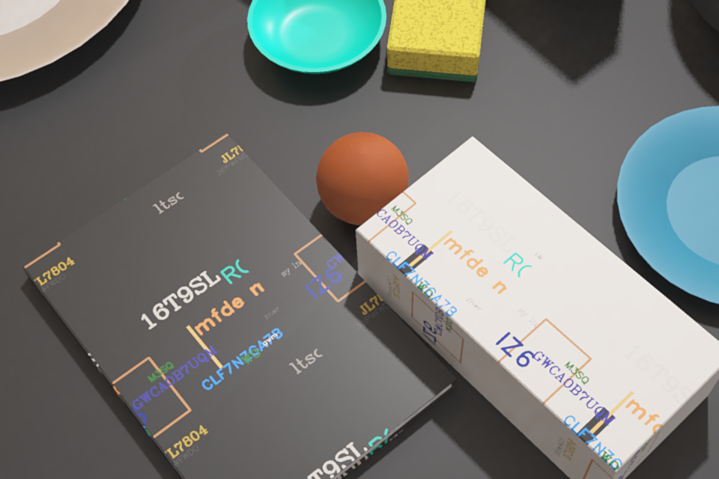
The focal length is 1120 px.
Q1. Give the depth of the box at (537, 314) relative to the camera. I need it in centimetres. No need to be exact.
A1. Approximately 60 cm.

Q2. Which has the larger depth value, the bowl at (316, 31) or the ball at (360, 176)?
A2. The bowl.

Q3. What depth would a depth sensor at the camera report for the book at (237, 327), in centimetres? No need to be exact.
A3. Approximately 65 cm.

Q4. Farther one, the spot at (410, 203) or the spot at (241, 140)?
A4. The spot at (241, 140).

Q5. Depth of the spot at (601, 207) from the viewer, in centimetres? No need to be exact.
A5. Approximately 70 cm.

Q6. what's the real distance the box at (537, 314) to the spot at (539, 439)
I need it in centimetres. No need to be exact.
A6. Approximately 7 cm.

